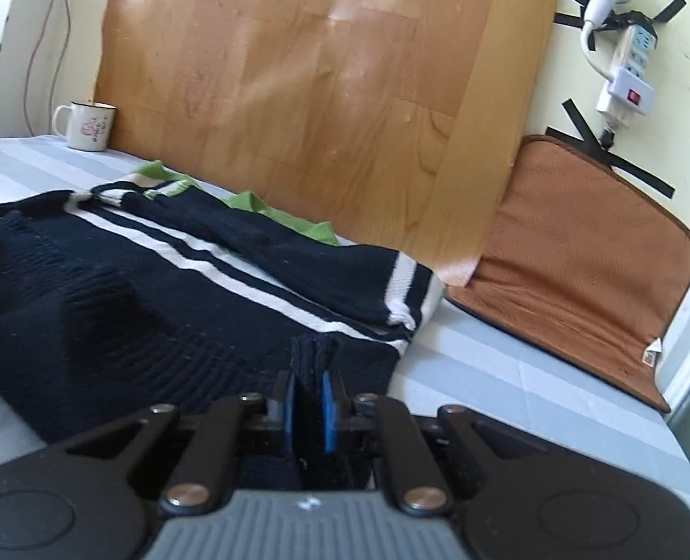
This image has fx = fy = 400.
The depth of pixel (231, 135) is 56.5 cm.
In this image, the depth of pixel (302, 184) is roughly 56.7 cm.
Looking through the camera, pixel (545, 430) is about 25.9 cm away.
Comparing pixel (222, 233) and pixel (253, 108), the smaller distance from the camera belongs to pixel (222, 233).
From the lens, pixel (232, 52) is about 52.0 cm away.
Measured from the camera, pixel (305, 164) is 55.6 cm away.
